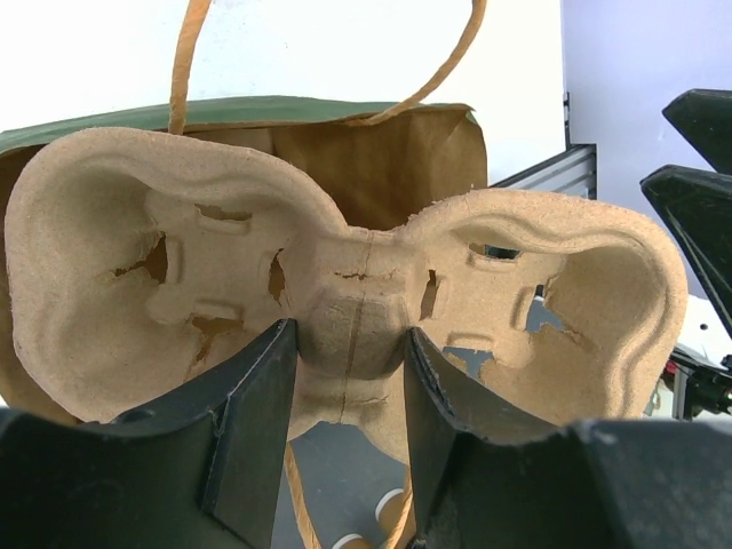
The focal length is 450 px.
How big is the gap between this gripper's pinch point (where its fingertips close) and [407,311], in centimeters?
2.1

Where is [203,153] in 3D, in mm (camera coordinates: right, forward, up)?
(-45, 125, 35)

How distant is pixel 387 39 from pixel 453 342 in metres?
0.412

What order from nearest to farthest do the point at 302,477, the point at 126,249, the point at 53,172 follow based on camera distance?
the point at 53,172 → the point at 126,249 → the point at 302,477

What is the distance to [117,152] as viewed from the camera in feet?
0.405

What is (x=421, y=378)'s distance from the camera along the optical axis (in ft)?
0.317

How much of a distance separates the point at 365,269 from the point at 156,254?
0.080 m

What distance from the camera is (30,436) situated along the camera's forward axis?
0.035m

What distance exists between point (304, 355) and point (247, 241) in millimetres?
46

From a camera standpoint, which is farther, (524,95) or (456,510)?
(524,95)

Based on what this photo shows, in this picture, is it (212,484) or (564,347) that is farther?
(564,347)

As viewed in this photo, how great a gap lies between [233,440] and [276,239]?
0.092m

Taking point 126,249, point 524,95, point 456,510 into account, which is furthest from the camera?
point 524,95

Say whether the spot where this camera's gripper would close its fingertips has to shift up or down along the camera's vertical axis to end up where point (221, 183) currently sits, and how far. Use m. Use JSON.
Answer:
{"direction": "up", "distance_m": 0.045}

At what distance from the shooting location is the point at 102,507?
45 mm

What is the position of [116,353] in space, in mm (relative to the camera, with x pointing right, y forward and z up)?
(-87, 157, -26)

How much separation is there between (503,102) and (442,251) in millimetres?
513

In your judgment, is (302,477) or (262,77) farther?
(302,477)

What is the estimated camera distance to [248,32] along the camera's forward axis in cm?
40.6

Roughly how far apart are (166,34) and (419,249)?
0.355m

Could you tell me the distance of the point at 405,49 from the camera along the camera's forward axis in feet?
1.621

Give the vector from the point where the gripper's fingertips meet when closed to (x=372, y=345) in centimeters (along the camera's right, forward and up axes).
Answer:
(0.8, -0.5, -0.4)

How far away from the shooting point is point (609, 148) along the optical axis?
0.685m

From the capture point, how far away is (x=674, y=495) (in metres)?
0.030

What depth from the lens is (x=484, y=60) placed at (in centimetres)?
55.5

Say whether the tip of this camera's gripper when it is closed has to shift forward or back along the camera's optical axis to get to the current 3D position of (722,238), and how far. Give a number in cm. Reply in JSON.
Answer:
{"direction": "forward", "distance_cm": 1.9}

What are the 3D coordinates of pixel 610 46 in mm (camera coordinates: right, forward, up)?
(341, 614, 322)
